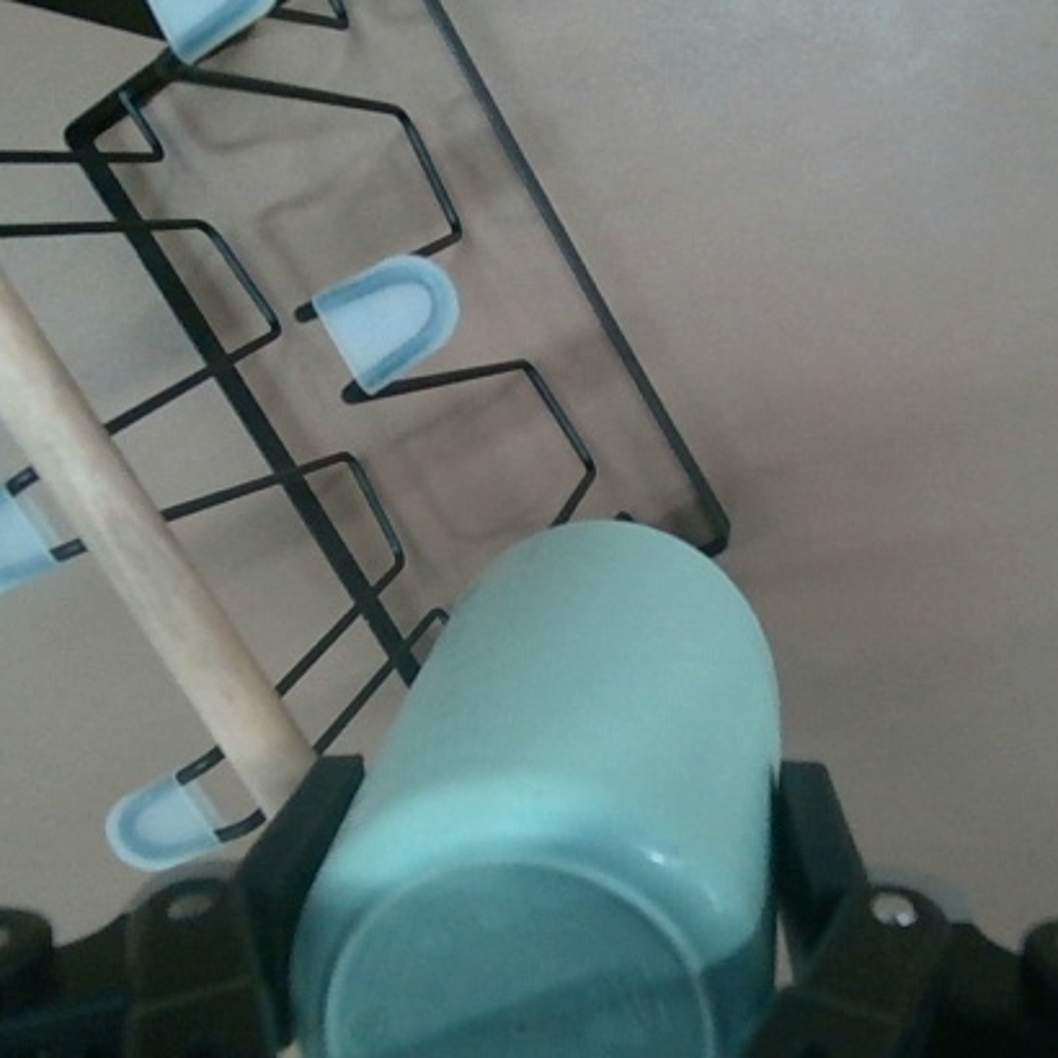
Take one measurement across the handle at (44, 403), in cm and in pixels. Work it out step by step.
Physical size: about 1.4 cm
Edges: (5, 429), (76, 382)
Size in pixels = sqrt((76 - 5)^2 + (429 - 382)^2) = 85 px
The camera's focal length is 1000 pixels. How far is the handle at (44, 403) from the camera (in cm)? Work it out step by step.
Depth = focal length * physical size / size in pixels = 1000 * 1.4 / 85 = 16.5 cm
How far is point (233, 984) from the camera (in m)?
0.096
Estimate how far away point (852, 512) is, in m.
0.336
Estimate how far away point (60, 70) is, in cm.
33.4
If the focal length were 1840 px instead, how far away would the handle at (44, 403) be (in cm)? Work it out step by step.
Depth = focal length * physical size / size in pixels = 1840 * 1.4 / 85 = 30.3 cm
